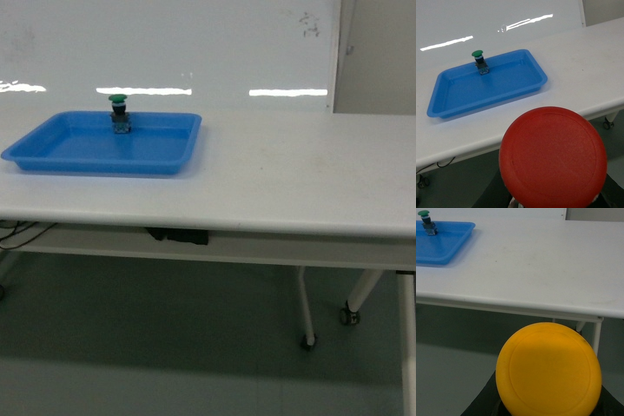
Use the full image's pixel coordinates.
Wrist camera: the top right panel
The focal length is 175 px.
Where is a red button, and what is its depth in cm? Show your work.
Position in the image: (553, 157)
Endpoints: (498, 157), (606, 157)
Apparent size = 606 − 498 = 108 px
Real size ≈ 4.0 cm
Distance = focal length × real size ÷ apparent size = 175 × 4.0 ÷ 108 = 6.5 cm
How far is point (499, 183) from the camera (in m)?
0.069
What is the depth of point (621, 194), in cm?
6.3
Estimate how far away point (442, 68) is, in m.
0.711
